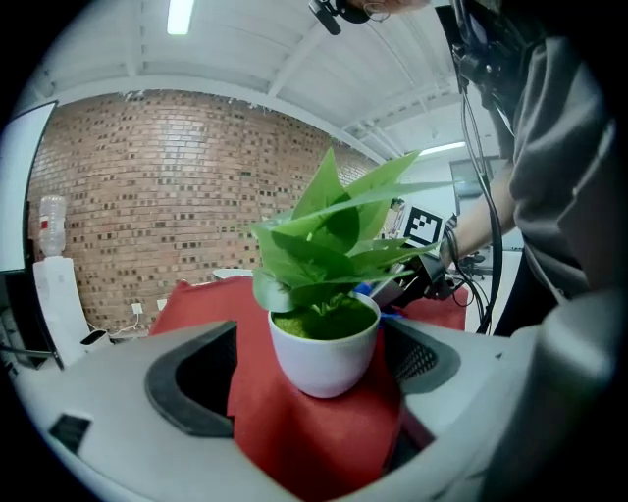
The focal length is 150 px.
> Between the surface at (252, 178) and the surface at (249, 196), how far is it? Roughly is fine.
roughly 21 cm
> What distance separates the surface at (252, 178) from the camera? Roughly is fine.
roughly 151 cm
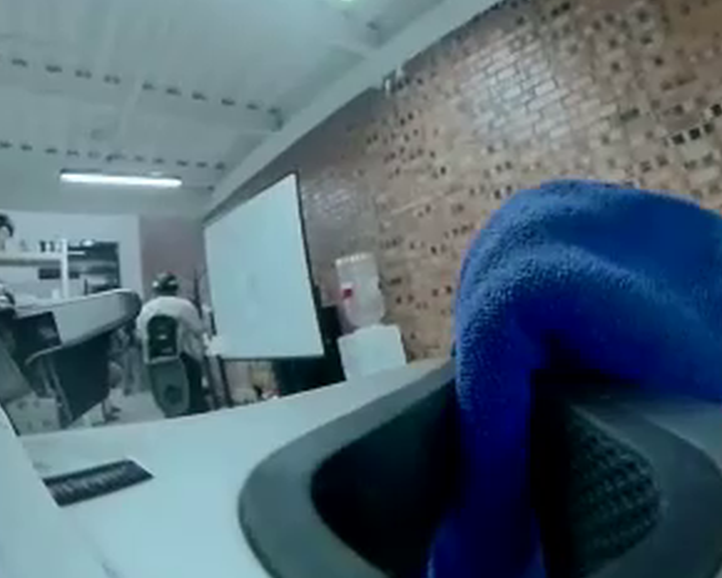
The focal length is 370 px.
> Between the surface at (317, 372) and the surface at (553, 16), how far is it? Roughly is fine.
roughly 297 cm
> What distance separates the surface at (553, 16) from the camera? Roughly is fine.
roughly 153 cm
